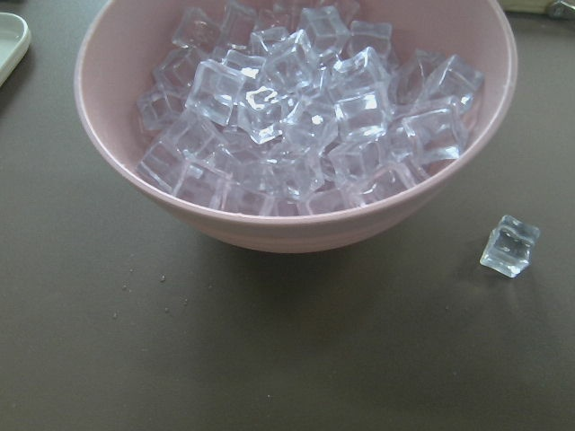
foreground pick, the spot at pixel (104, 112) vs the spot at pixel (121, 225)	spot at pixel (104, 112)
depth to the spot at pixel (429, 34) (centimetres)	22.2
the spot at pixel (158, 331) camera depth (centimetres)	22.9
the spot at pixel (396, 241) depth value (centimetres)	24.8
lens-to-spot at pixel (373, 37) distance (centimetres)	24.1
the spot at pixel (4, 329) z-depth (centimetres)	23.4
